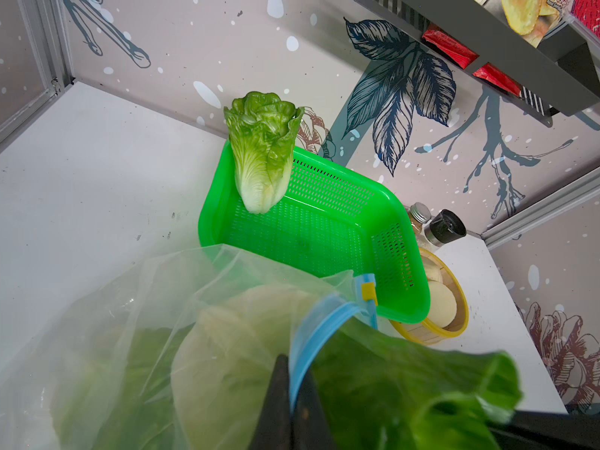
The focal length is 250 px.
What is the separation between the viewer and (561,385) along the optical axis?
661mm

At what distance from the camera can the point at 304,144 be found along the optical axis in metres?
0.625

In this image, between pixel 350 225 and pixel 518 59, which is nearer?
pixel 518 59

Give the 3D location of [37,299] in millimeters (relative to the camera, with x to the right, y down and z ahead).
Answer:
(-298, 79, 272)

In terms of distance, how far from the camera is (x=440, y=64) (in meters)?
0.510

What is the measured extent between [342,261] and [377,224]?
11.8cm

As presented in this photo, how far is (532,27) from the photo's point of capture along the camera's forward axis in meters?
0.322

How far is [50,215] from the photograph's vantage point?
31.8 cm

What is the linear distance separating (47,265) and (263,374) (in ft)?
1.108

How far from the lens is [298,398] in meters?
0.073

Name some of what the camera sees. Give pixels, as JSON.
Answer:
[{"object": "zipper bag", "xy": [170, 295]}]

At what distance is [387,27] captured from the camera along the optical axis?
1.504 feet

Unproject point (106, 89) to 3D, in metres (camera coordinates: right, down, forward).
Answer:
(-0.404, -0.265, 0.499)

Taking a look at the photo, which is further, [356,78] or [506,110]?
[506,110]

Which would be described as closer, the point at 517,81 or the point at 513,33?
the point at 513,33

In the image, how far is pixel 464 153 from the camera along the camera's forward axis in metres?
0.671

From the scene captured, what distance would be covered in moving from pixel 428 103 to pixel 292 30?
1.080ft

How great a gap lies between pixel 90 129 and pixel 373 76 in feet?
1.762
